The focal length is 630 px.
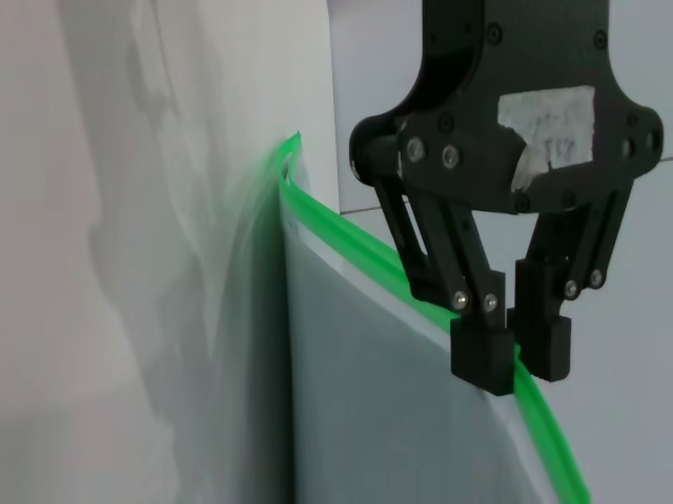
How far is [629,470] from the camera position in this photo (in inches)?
16.87

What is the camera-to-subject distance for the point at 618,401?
443 mm

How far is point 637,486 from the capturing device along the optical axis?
424mm

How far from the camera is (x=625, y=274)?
0.47m

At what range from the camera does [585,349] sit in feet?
1.51

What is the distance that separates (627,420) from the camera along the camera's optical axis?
43.8cm

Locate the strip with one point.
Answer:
(348, 249)

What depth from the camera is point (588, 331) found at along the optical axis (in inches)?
18.21

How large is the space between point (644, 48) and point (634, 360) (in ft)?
0.84

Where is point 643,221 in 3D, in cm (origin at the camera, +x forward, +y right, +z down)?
(47.5, 22.1, -2.4)

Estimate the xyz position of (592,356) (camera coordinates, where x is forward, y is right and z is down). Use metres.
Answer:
(0.457, 0.177, 0.073)

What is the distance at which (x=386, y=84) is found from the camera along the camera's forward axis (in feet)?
1.86

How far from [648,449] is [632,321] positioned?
8.7 cm
